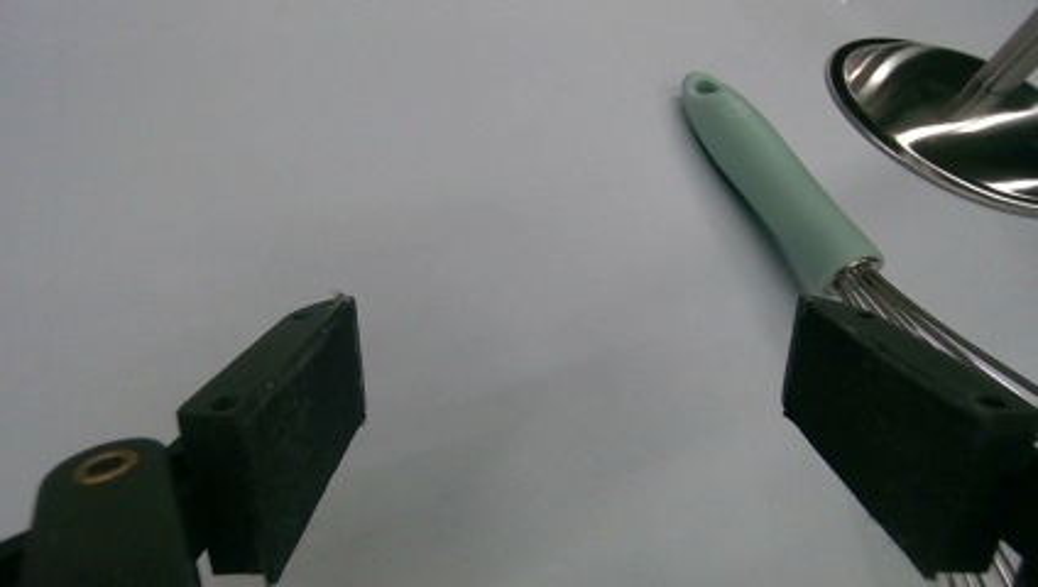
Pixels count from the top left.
Can you estimate how wide the pale green handle at x=823, y=243 actually is (millimeters)? 23 mm
What's the range from the camera to the pale green handle at x=823, y=243 (millimeters)? 176 mm
